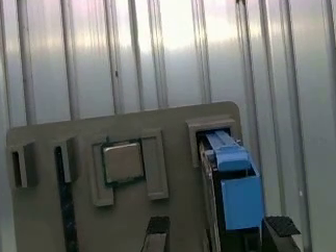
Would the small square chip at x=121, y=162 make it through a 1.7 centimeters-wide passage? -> no
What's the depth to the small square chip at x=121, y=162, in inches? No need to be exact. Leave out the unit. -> 14
